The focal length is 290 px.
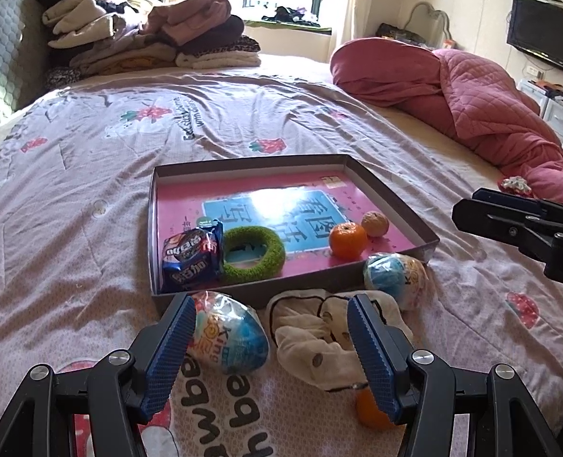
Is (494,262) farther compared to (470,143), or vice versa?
(470,143)

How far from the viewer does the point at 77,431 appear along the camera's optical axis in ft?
0.431

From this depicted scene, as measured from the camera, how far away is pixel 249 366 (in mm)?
181

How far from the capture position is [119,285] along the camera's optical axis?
243 millimetres

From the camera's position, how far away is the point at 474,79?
2.430 feet

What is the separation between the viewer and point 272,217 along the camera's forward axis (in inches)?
13.97

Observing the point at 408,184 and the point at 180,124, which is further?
the point at 180,124

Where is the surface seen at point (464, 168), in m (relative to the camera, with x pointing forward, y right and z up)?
(0.608, 0.448, 0.144)

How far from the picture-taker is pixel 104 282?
0.795ft

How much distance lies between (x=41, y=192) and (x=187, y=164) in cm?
23.5

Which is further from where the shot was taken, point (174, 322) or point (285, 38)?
point (285, 38)

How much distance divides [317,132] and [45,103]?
2.635 feet

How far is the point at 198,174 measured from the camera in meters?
0.399

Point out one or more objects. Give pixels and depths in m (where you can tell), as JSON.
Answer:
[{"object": "bedsheet", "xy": [40, 228], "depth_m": 0.275}, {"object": "surprise egg", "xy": [229, 334], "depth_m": 0.179}, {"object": "green ring", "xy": [254, 251]}, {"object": "shallow tray", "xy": [394, 204], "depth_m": 0.379}, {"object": "glossy pink book cover", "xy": [279, 200], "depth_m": 0.387}]

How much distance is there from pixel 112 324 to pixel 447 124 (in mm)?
945

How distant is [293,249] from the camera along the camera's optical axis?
0.314m

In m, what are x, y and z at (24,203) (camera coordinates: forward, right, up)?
(0.303, -0.369, 0.033)

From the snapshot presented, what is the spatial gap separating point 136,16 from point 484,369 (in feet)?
5.647
